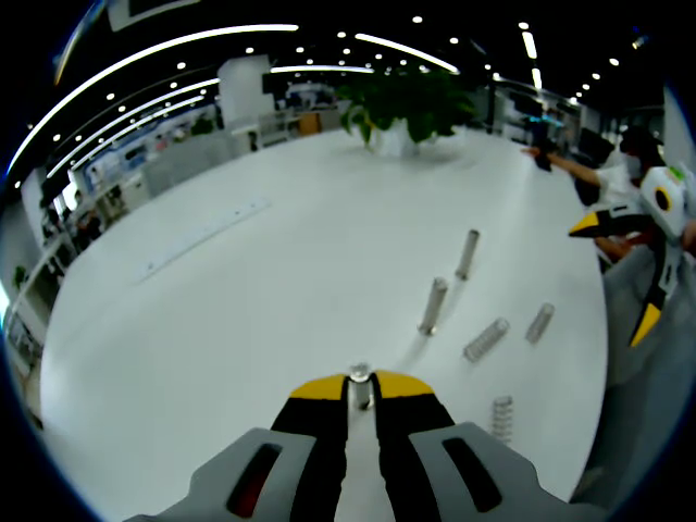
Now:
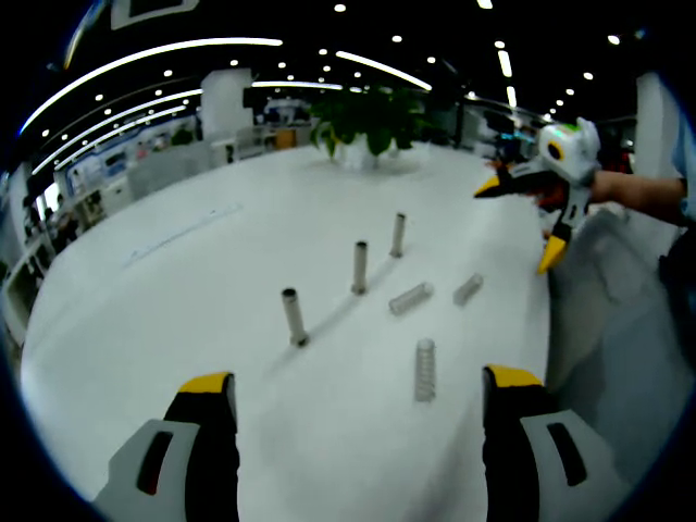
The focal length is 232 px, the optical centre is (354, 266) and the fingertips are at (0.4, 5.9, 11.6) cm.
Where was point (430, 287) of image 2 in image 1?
[504, 324]
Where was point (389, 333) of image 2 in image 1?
[466, 383]
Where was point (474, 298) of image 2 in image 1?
[546, 332]
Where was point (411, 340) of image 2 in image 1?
[488, 394]
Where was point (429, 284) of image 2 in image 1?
[503, 320]
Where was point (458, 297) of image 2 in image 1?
[531, 332]
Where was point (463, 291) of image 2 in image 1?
[536, 326]
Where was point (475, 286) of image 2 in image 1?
[547, 318]
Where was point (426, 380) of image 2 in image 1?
[502, 440]
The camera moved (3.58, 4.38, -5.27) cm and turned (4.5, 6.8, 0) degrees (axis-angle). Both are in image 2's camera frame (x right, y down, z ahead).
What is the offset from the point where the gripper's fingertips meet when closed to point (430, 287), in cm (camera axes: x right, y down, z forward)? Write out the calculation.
In image 1: (504, 324)
Lens distortion: too large to triangulate
Estimated depth ≈ 23.5 cm
Right of the camera ≈ 7.9 cm
Down from the camera ≈ 2.2 cm
From the fingertips = (right, down, depth) − fingertips = (7.9, 2.2, 23.5) − (0.4, 5.9, 11.6) = (7.5, -3.7, 11.9) cm
Would the fingertips close on that exact spot? no
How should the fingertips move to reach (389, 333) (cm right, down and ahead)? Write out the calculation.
In image 1: (466, 383)
Lens distortion: too large to triangulate
Estimated depth ≈ 20.1 cm
Right of the camera ≈ 3.1 cm
Down from the camera ≈ 6.0 cm
From the fingertips = (right, down, depth) − fingertips = (3.1, 6.0, 20.1) − (0.4, 5.9, 11.6) = (2.7, 0.1, 8.5) cm
Would the fingertips close on that exact spot? no
